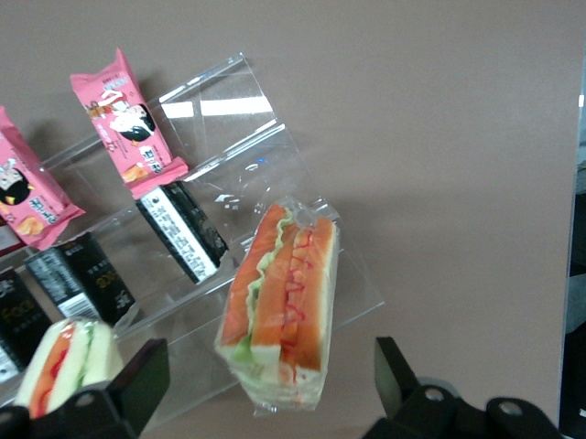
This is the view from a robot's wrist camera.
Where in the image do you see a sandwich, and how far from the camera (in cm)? (x=280, y=312), 16.3 cm
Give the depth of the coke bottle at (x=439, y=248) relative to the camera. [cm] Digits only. No coke bottle in view
